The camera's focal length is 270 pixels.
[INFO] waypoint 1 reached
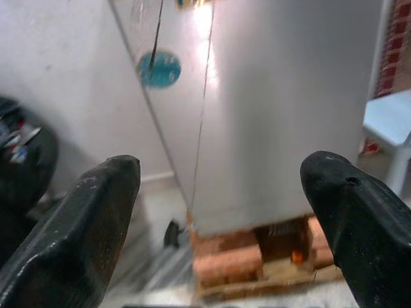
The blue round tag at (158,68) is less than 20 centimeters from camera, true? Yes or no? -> no
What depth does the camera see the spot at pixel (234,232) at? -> approx. 84 centimeters
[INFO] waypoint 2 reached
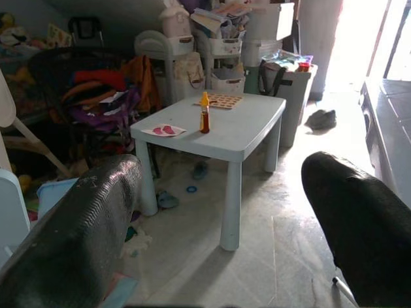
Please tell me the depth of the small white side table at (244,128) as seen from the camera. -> approx. 107 centimeters
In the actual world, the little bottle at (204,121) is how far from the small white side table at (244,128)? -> approx. 17 centimeters
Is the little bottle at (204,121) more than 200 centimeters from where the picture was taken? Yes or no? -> no
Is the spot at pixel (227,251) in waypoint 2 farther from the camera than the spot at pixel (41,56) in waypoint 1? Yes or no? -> yes
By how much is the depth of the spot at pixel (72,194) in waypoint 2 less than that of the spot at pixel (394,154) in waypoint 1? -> 73 centimeters
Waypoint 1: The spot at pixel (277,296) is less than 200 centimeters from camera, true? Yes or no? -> yes
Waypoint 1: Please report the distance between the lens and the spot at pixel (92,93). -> approx. 98 centimeters
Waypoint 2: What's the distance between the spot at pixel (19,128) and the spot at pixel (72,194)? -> approx. 124 centimeters
